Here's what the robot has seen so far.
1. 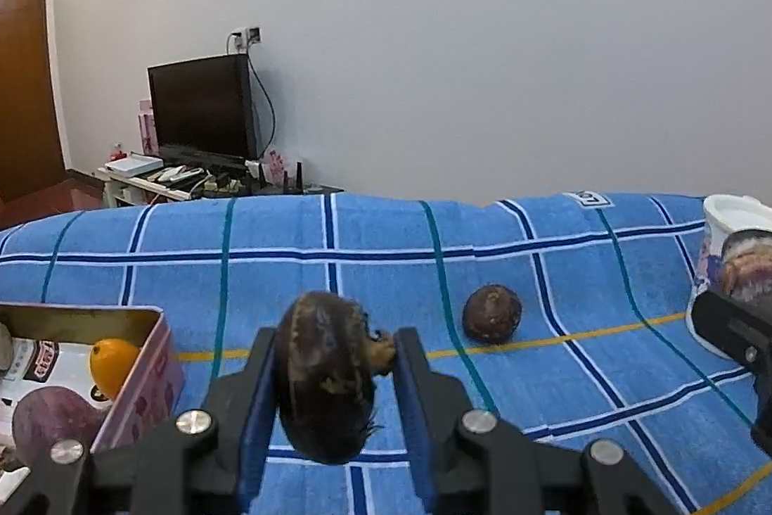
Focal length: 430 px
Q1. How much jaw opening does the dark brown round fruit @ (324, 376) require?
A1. Approximately 0.024 m.

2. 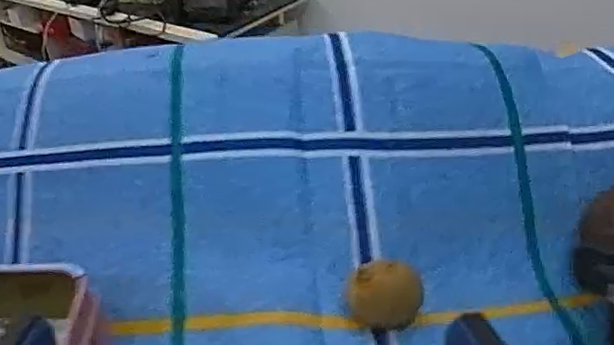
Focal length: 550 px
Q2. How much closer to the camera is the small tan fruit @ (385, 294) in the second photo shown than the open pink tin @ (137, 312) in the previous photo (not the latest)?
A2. 0.039 m.

